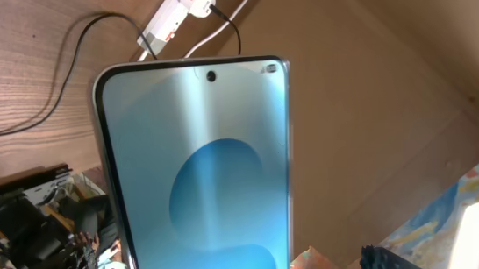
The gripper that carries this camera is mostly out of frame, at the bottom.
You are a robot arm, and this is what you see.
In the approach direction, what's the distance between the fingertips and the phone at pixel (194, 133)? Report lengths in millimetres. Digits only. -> 27
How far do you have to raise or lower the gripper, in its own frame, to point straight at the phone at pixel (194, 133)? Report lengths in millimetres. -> 34 up
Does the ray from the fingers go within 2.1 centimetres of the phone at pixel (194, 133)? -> no
